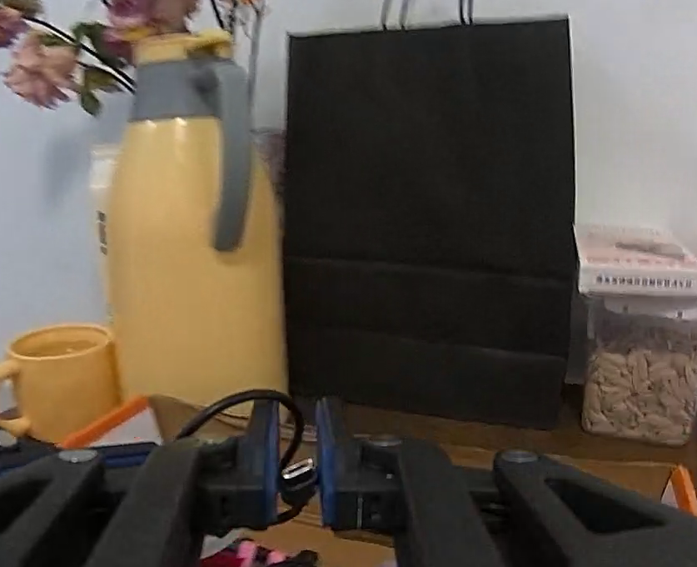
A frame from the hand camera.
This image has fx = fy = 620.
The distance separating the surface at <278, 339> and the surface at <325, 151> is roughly seventeen centimetres.
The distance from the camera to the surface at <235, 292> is forty-four centimetres.
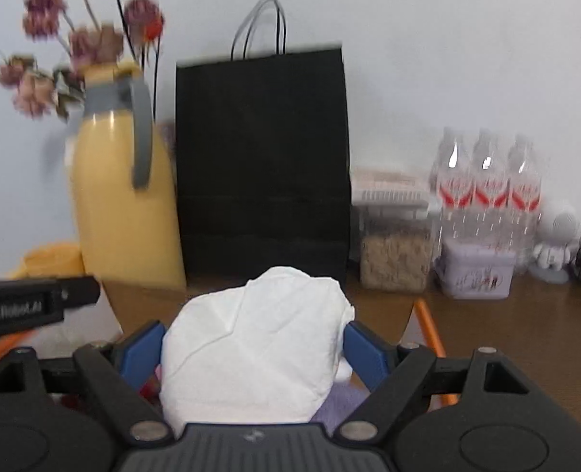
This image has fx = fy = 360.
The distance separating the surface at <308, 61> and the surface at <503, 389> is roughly forty-four centimetres.
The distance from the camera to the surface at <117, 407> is six centimetres.
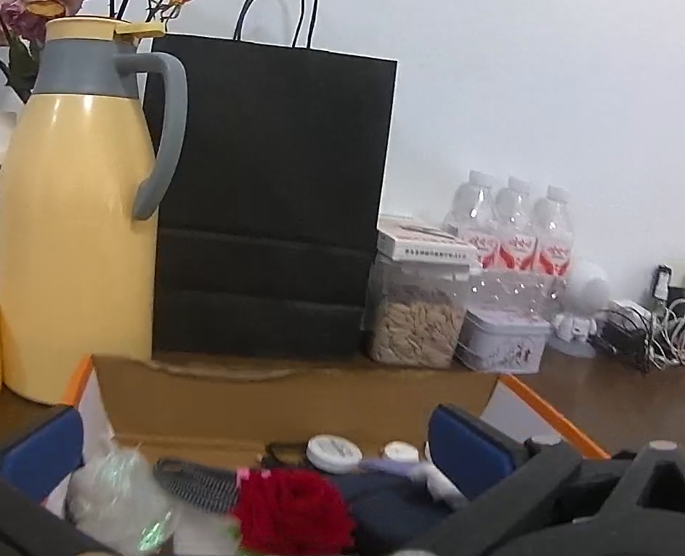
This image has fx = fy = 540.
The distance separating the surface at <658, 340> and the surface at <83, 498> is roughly eighty-three centimetres.
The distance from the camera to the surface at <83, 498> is twenty-three centimetres.
